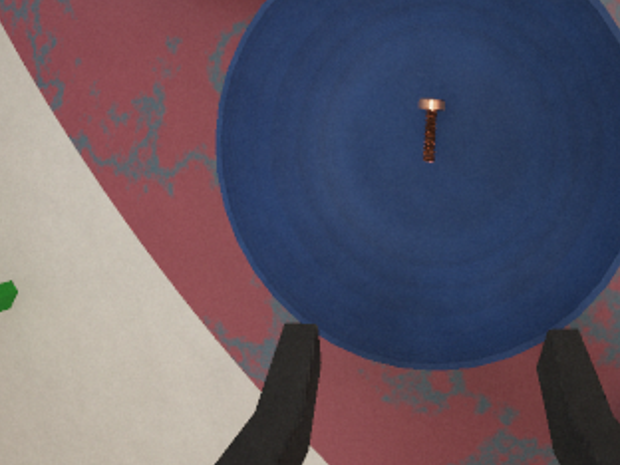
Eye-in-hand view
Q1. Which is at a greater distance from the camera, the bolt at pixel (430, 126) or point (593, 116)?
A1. For the bolt at pixel (430, 126) versus point (593, 116), the deeper object is the bolt at pixel (430, 126).

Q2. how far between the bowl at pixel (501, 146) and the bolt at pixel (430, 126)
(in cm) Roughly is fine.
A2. The distance separating the bowl at pixel (501, 146) and the bolt at pixel (430, 126) is roughly 3 cm.

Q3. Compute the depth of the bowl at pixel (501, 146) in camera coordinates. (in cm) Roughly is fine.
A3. The estimated depth of the bowl at pixel (501, 146) from the camera is 22 cm.

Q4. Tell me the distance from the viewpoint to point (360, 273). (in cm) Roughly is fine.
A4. From the viewpoint of this photo, point (360, 273) is 25 cm away.

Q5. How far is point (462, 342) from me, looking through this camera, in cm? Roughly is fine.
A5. The distance between the lens and point (462, 342) is 22 cm.

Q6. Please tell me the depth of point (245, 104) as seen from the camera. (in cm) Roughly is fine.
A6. Point (245, 104) sits 24 cm from the camera.

